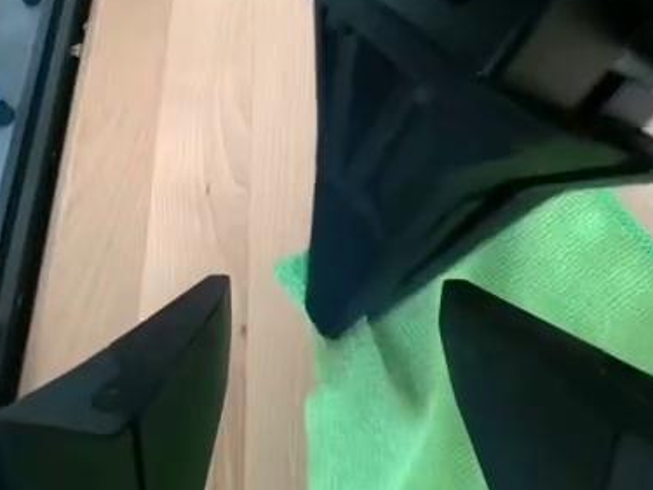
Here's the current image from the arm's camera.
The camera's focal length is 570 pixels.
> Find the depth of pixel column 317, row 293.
Around 13cm.
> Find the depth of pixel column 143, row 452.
Around 7cm.
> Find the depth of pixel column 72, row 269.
Around 25cm.
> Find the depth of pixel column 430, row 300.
Around 23cm.
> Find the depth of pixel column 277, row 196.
Around 26cm.
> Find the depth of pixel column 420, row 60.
Around 8cm.
